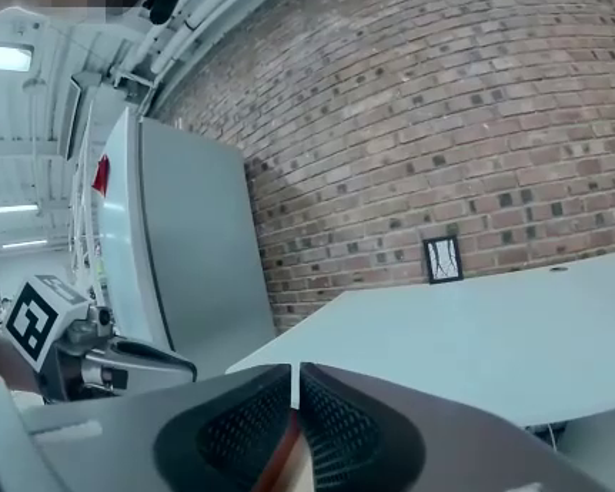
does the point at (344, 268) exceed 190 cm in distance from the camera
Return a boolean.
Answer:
False
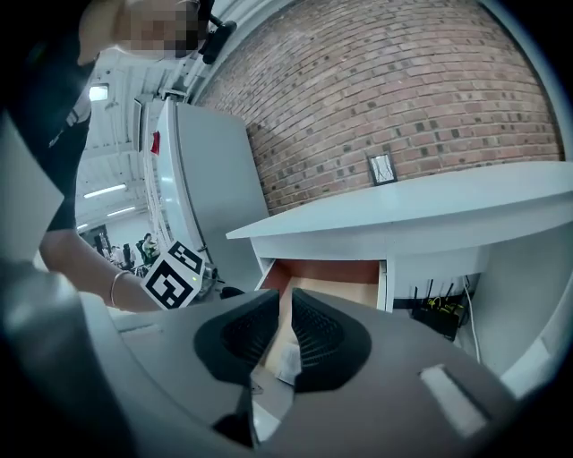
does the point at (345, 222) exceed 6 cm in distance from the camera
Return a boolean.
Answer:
True
